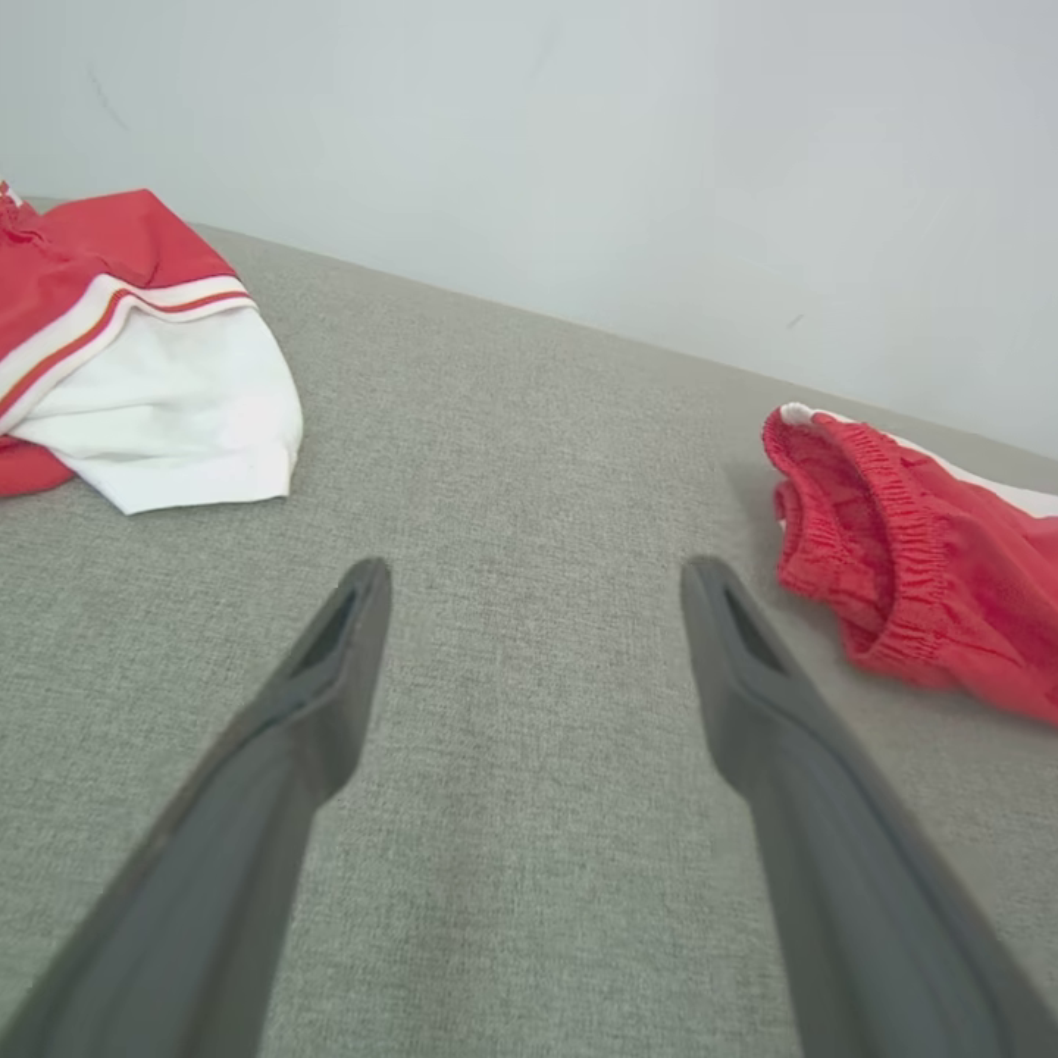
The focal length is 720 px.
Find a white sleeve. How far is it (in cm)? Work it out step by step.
Location: (169, 420)
Edge pixels: (16, 425), (296, 395)
Span in pixels = sqrt((296 - 16)**2 + (425 - 395)**2) = 282 px
Actual span ~ 9.6 cm
Distance = focal length * actual span / span in pixels = 720 * 9.6 / 282 = 24.5 cm
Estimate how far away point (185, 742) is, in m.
0.193
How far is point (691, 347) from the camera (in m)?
0.655
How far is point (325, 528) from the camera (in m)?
0.253
